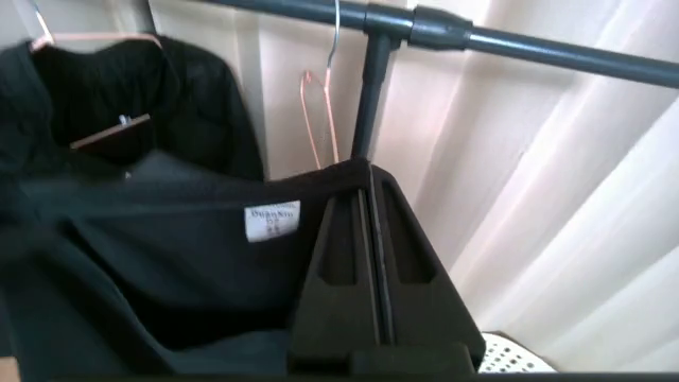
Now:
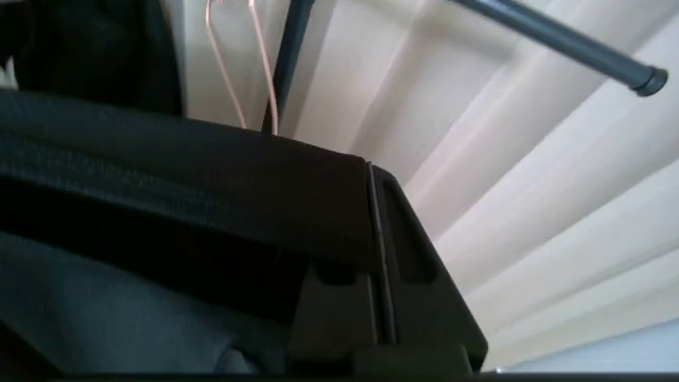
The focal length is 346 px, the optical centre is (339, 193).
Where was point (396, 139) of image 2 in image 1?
[465, 173]
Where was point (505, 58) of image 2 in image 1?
[566, 84]
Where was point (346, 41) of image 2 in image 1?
[406, 94]
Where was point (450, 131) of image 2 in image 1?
[520, 158]
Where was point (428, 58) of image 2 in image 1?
[486, 96]
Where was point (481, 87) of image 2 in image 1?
[545, 113]
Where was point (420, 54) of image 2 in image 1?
[478, 93]
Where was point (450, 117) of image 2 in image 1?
[518, 145]
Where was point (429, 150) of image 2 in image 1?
[501, 179]
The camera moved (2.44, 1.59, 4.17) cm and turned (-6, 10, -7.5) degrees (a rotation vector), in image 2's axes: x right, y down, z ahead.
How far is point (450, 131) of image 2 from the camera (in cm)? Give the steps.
Match in image 1: (520, 158)
Lens distortion: small
With the camera's turn undone = (520, 158) rotated by (6, -10, 7.5) degrees = (456, 144)
Disparity in y = 144 - 131 = 13 px
Pixels from centre = 144 - 193 = -49 px
Depth = (focal length * move down - pixels from centre * move ahead) / disparity = (346 * 1.59 - (-49) * 4.17) / 13 = (550.14 - (-204.33)) / 13 = 754.47 / 13 = 58.0 cm
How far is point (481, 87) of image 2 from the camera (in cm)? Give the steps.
Match in image 1: (545, 113)
Lens distortion: small
With the camera's turn undone = (545, 113) rotated by (6, -10, 7.5) degrees = (484, 105)
Disparity in y = 105 - 87 = 18 px
Pixels from centre = 105 - 193 = -88 px
Depth = (focal length * move down - pixels from centre * move ahead) / disparity = (346 * 1.59 - (-88) * 4.17) / 18 = (550.14 - (-366.96)) / 18 = 917.1 / 18 = 51.0 cm
